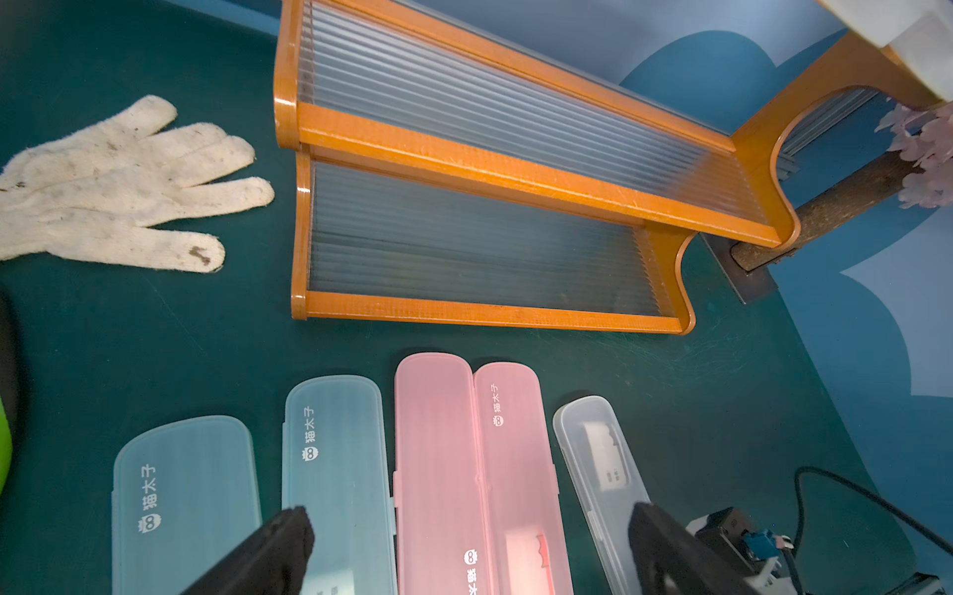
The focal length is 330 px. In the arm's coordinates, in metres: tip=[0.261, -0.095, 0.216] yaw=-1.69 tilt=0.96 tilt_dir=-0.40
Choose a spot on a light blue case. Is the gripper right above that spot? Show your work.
Light blue case: at (335, 459)
Where the gripper would land: (377, 497)
Offset right in the picture ≈ -0.035 m
Offset up in the picture ≈ 0.024 m
Picture right, in the arm's axes = (cos(yaw), sin(yaw)) = (cos(-1.69), sin(-1.69)) = (-0.119, -0.993)
Picture up, in the arm's axes = (-sin(yaw), cos(yaw)) = (0.993, -0.119)
Move = offset right * picture right + offset up * picture up = -0.035 * (-0.119, -0.993) + 0.024 * (0.993, -0.119) = (0.028, 0.032) m
New position = tip + move = (0.261, -0.095) + (0.028, 0.032) = (0.289, -0.063) m
Length of the move = sqrt(0.028^2 + 0.032^2) = 0.043 m
Lined up (within 0.02 m)? 0.043 >= 0.02, so no
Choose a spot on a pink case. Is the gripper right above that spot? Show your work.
Pink case: at (481, 540)
Where the gripper would land: (377, 497)
Offset right in the picture ≈ 0.087 m
Offset up in the picture ≈ -0.031 m
Picture right, in the arm's axes = (cos(yaw), sin(yaw)) = (cos(-1.69), sin(-1.69)) = (-0.119, -0.993)
Picture up, in the arm's axes = (-sin(yaw), cos(yaw)) = (0.993, -0.119)
Move = offset right * picture right + offset up * picture up = 0.087 * (-0.119, -0.993) + (-0.031) * (0.993, -0.119) = (-0.041, -0.083) m
New position = tip + move = (0.261, -0.095) + (-0.041, -0.083) = (0.220, -0.178) m
Length of the move = sqrt((-0.041)^2 + (-0.083)^2) = 0.093 m
Lined up (within 0.02 m)? 0.093 >= 0.02, so no
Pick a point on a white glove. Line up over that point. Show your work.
White glove: at (117, 178)
Where the gripper would land: (377, 497)
Offset right in the picture ≈ -0.234 m
Offset up in the picture ≈ 0.221 m
Picture right, in the arm's axes = (cos(yaw), sin(yaw)) = (cos(-1.69), sin(-1.69)) = (-0.119, -0.993)
Picture up, in the arm's axes = (-sin(yaw), cos(yaw)) = (0.993, -0.119)
Move = offset right * picture right + offset up * picture up = -0.234 * (-0.119, -0.993) + 0.221 * (0.993, -0.119) = (0.247, 0.206) m
New position = tip + move = (0.261, -0.095) + (0.247, 0.206) = (0.508, 0.111) m
Length of the move = sqrt(0.247^2 + 0.206^2) = 0.322 m
Lined up already (within 0.02 m)? 0.322 >= 0.02, so no
